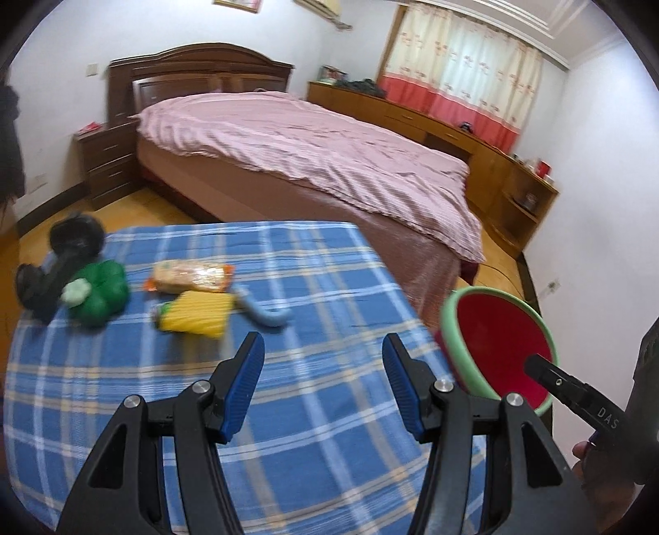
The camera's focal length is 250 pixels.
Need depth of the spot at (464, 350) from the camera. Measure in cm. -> Relative to the camera, the spot at (464, 350) sits at a depth of 25.5 centimeters.
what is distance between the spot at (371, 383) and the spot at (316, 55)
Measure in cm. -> The distance of the spot at (371, 383) from the spot at (316, 55) is about 376.9 centimeters.
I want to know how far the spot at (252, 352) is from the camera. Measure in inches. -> The spot at (252, 352) lies at roughly 4.0 inches from the camera.
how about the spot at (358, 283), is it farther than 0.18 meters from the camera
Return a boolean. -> true
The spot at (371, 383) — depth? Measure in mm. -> From where the picture was taken, the spot at (371, 383) is about 236 millimeters away.
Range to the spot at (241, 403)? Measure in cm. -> Measured from the camera, the spot at (241, 403) is 7.9 centimeters away.
